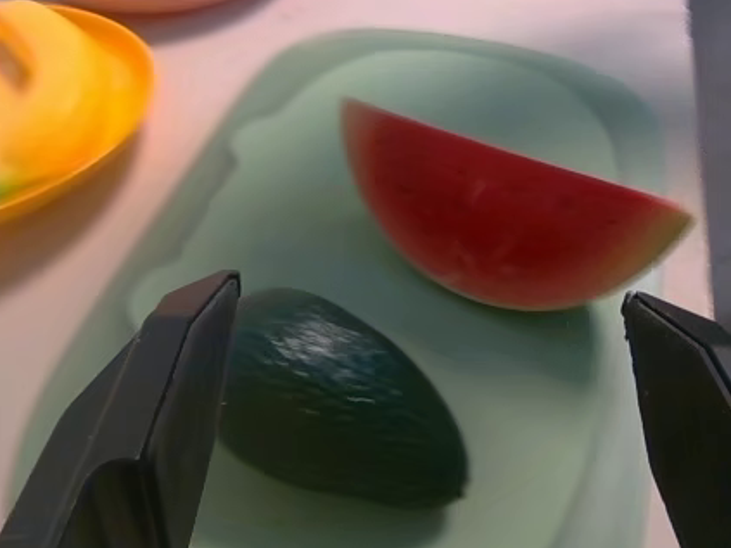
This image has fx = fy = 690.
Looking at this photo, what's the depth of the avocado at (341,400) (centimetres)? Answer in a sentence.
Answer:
The z-distance from the camera to the avocado at (341,400) is 18.2 centimetres.
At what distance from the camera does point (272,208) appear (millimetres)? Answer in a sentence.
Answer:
From the lens, point (272,208) is about 304 millimetres away.
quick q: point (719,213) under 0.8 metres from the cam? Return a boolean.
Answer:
False
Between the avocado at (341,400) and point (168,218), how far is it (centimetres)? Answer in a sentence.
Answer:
The estimated distance from the avocado at (341,400) to point (168,218) is 15.8 centimetres.
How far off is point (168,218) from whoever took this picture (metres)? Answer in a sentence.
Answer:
Point (168,218) is at a depth of 0.304 metres.
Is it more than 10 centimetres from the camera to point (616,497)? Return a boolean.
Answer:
True
